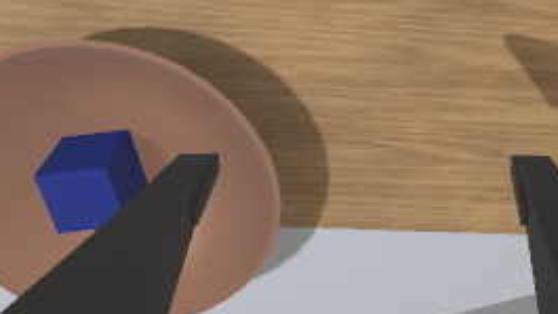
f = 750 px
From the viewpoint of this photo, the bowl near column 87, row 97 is 37.9 cm away.
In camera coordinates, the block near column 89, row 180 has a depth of 36.4 cm.
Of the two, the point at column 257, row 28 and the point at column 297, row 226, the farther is the point at column 297, row 226.
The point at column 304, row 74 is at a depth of 36.1 cm.
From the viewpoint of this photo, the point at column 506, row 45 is 33.7 cm away.
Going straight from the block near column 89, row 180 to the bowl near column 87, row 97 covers 4.1 cm.
